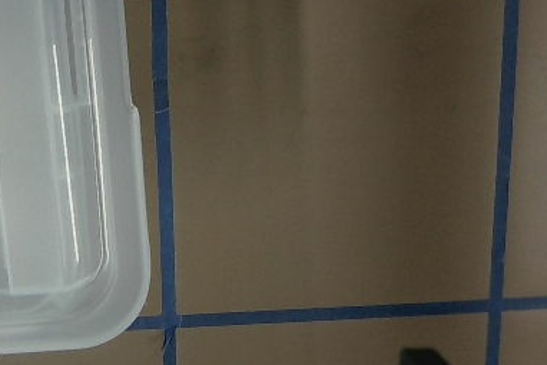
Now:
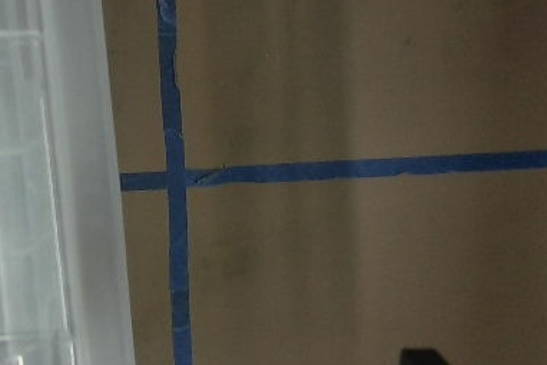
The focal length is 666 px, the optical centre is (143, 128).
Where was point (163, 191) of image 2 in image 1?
out of view
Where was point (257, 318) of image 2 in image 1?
[223, 103]
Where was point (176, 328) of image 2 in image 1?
[158, 111]
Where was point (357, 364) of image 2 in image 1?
[303, 142]
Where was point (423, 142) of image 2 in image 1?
out of view
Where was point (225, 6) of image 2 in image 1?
out of view
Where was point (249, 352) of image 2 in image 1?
[217, 132]
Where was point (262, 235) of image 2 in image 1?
[227, 33]
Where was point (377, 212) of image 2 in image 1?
[319, 15]
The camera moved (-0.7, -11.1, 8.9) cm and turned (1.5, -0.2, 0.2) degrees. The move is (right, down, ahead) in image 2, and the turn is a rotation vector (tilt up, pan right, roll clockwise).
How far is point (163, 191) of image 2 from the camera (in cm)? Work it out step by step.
Match in image 1: out of view, so can't triangulate
Estimated depth: about 35.7 cm
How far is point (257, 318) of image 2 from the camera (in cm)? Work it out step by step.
Match in image 1: (223, 103)
Lens distortion: small
With the camera's turn undone = (223, 103) rotated by (-1.5, 0.2, -0.2) degrees = (225, 120)
Parallax in y = 120 - 318 = -198 px
Pixels from centre = 120 - 128 = -8 px
Depth = (focal length * move down - pixels from centre * move ahead) / parallax = (666 * (-11.1) - (-8) * 8.9) / (-198) = (-7392.6 - (-71.2)) / (-198) = -7321.4 / (-198) = 37.0 cm
